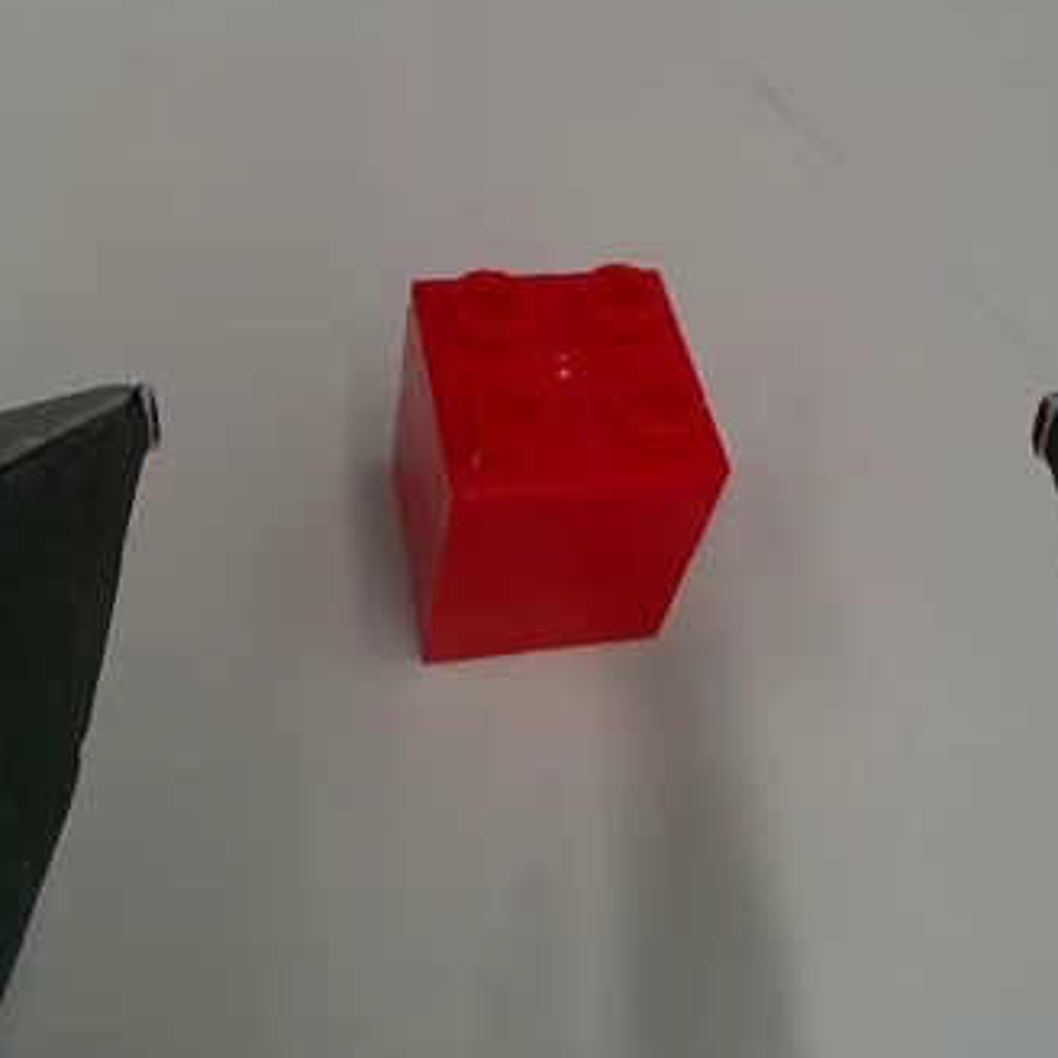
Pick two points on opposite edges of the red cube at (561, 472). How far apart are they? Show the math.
True span ~ 4.8 cm
Endpoints: (538, 277), (582, 645)
Span in the image = sqrt((582 - 538)**2 + (645 - 277)**2) = 371 px
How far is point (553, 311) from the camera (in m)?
0.152
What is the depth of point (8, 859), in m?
0.073
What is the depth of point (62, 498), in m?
0.082
